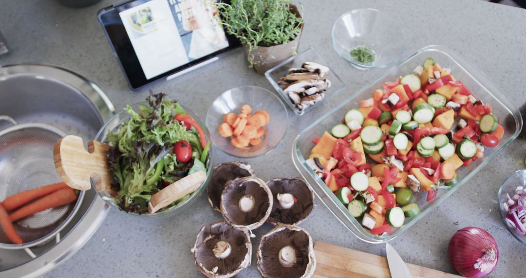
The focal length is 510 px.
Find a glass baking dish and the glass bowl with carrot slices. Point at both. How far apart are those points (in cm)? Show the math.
Glass baking dish: pixel (366, 92), depth ≈ 90.3 cm
Glass bowl with carrot slices: pixel (247, 121), depth ≈ 86.5 cm
Difference in the image plane ≈ 21.9 cm
Depth difference = 90.3 - 86.5 = 3.8 cm
Straight-line distance = √(difference in the image plane² + depth difference²) = √(21.9² + 3.8²) = 22.2 cm
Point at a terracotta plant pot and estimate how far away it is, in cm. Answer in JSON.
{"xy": [274, 51], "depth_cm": 87.5}
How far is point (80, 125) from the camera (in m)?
0.952
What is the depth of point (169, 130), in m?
0.760
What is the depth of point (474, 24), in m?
1.013
